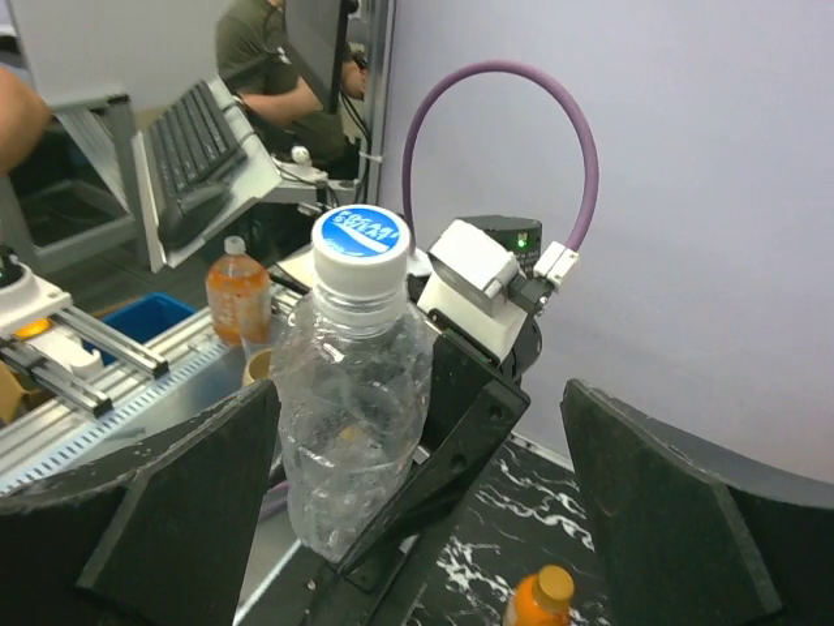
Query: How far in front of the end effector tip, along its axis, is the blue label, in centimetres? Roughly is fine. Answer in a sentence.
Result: Along the gripper's pointing direction, the blue label lies ahead of the fingertips by 4 cm.
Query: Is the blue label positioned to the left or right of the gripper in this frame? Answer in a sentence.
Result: To line up with the blue label, the gripper must shift left.
